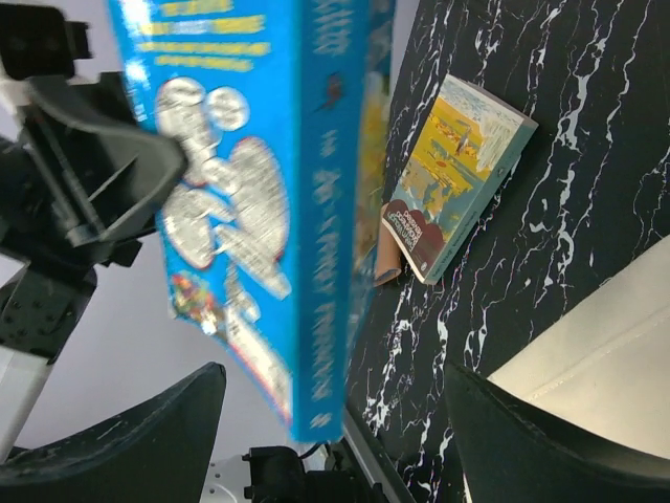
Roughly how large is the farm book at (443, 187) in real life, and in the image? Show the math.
Actual size ≈ 19.2 cm
Edges: (406, 256), (494, 96)
Apparent size = √((494 - 406)² + (256 - 96)²) = 183 px
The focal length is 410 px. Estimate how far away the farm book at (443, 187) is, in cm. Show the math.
Distance from the camera = focal length × actual size / apparent size = 410 × 19.2 / 183 = 43.0 cm
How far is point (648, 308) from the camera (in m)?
0.220
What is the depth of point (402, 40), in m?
0.621
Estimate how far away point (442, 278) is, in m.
0.442
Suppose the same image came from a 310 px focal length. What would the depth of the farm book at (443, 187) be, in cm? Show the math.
Distance from the camera = focal length × actual size / apparent size = 310 × 19.2 / 183 = 32.5 cm
